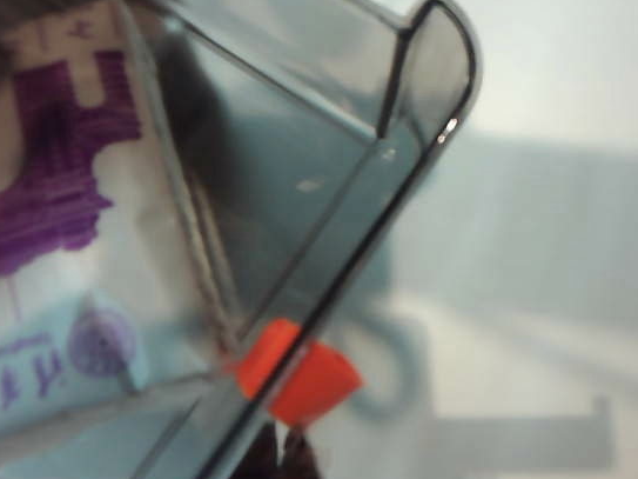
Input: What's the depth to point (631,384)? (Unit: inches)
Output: 6.7 in.
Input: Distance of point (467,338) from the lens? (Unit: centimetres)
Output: 17.4 cm.
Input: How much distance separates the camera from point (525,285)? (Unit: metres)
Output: 0.179 m.
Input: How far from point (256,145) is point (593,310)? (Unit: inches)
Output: 5.2 in.
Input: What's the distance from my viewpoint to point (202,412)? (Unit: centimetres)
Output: 17.6 cm.
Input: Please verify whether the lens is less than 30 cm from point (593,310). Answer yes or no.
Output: Yes.
